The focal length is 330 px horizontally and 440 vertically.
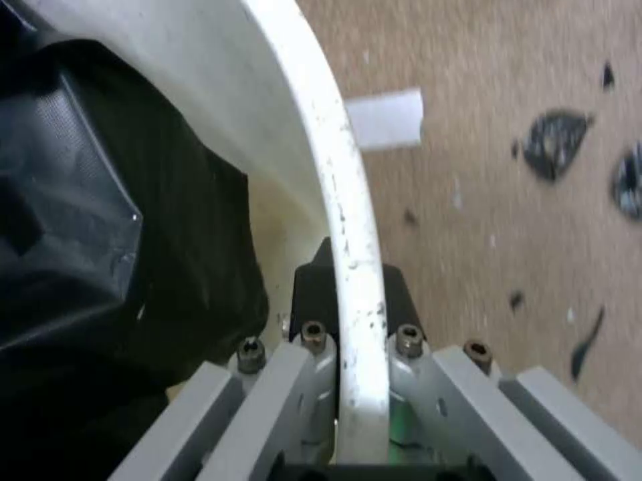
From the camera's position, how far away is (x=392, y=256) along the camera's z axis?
0.362 m

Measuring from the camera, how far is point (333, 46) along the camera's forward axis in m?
0.418

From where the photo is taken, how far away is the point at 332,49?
41.8cm

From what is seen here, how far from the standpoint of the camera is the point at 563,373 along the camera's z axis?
310 millimetres

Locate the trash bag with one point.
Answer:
[101,201]
